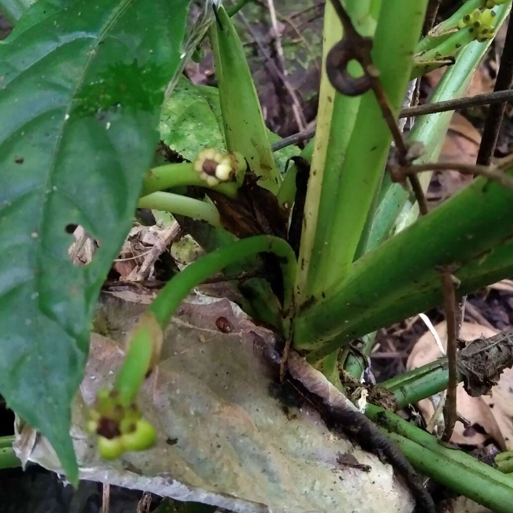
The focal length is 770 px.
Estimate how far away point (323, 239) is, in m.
0.402
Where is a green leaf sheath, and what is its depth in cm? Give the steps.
Pixel: (240, 102)
Edges: (218, 11), (272, 191)
Size in the image = √((272 - 218)² + (191 - 11)²) = 188 px
Physical size ≈ 10.3 cm
Distance from the camera = focal length × physical size / size in the image = 770 × 10.3 / 188 = 42.2 cm
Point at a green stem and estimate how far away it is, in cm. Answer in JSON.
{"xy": [474, 478], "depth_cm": 42.3}
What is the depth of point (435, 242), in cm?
32.0
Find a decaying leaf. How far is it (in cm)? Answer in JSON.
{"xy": [238, 431], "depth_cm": 39.8}
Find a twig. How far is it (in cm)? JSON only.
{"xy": [430, 109], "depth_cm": 43.1}
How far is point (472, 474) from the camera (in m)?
0.426
